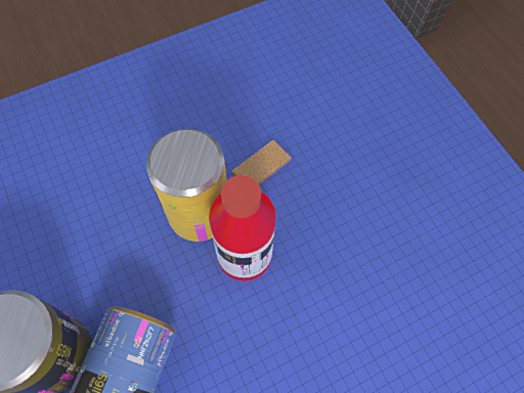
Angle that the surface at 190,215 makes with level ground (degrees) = 90
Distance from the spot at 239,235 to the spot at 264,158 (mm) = 173
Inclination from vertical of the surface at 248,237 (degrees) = 26
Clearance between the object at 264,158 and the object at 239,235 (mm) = 43
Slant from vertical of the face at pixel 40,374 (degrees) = 1
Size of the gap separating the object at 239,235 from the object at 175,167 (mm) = 6
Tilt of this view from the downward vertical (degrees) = 24
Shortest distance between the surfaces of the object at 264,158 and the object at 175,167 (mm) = 24
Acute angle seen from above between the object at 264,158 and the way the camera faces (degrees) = 47
